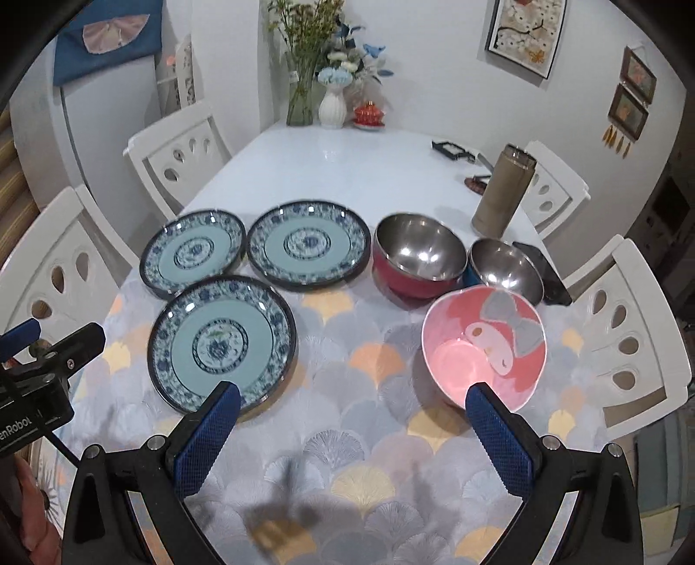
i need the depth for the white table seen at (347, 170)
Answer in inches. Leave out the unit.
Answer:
21.7
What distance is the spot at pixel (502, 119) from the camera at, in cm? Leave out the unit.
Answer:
68.4
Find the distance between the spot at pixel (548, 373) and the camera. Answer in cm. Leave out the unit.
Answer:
28.3
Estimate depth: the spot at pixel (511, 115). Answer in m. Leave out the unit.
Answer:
0.662
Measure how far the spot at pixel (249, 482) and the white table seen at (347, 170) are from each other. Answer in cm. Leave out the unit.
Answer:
59.7
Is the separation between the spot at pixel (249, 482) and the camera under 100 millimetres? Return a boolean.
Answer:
False
